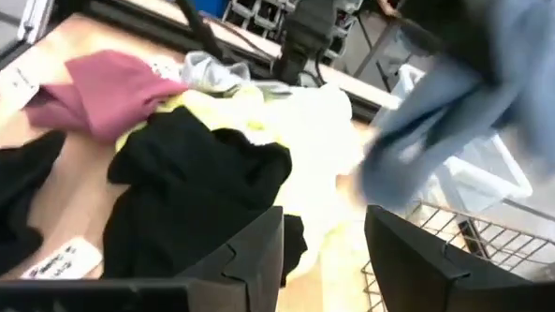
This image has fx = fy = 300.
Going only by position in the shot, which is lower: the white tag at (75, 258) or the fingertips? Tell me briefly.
In the shot, the white tag at (75, 258) appears lower than the fingertips.

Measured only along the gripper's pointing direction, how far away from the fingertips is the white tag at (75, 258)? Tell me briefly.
The white tag at (75, 258): 125 millimeters.

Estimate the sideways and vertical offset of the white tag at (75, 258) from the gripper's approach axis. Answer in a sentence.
In the gripper frame, pointing the fingers straight at the white tag at (75, 258) calls for a shift of 206 millimeters to the left and 115 millimeters down.

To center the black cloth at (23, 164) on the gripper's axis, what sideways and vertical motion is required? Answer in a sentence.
You'd move 238 millimeters to the left and 32 millimeters down.

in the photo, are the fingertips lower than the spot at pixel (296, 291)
No.

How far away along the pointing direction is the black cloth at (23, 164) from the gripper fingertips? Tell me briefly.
Still 140 millimeters.

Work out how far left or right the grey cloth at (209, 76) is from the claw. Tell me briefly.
Something like 129 millimeters to the left.

